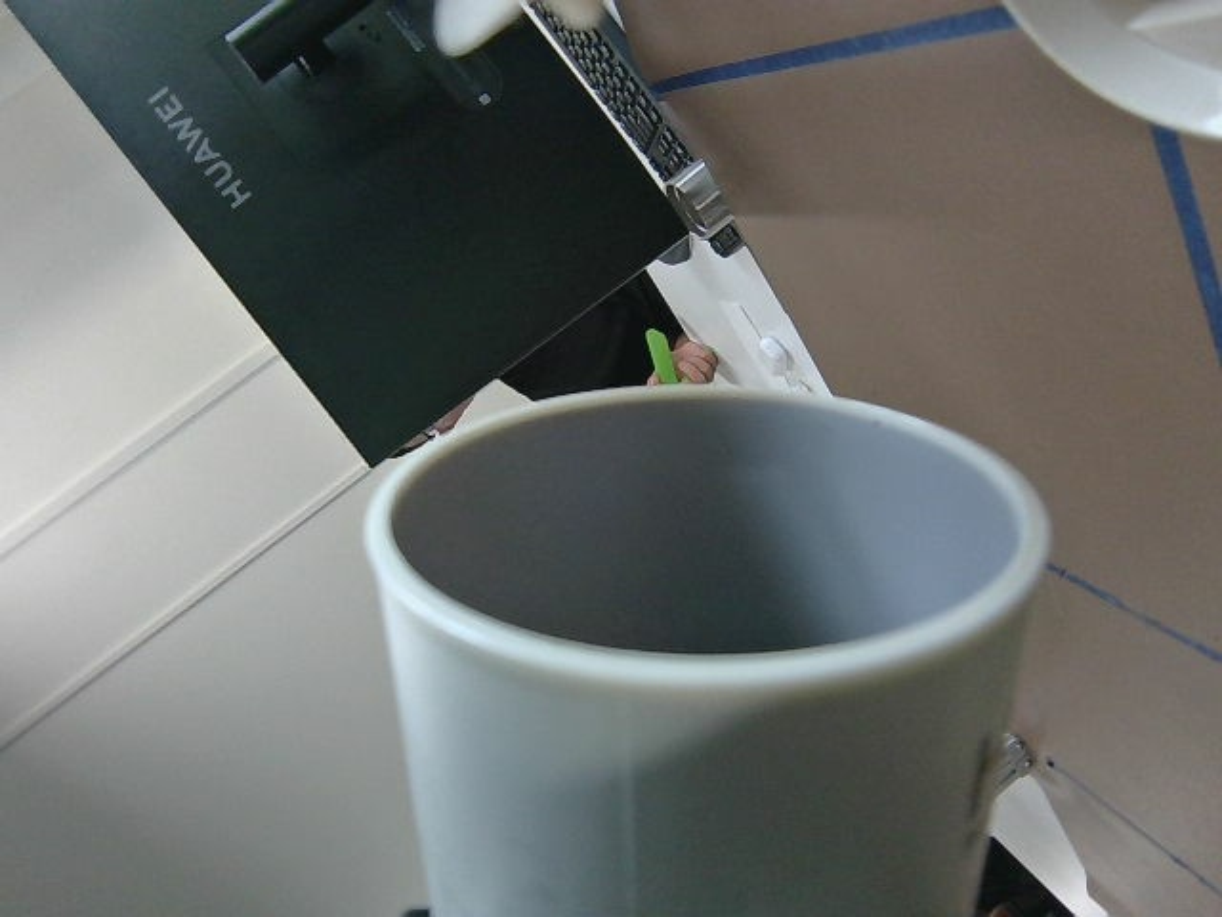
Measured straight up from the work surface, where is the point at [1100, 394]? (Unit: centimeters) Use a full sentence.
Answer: Relative to the work surface, the height of the point at [1100, 394] is 0.0cm.
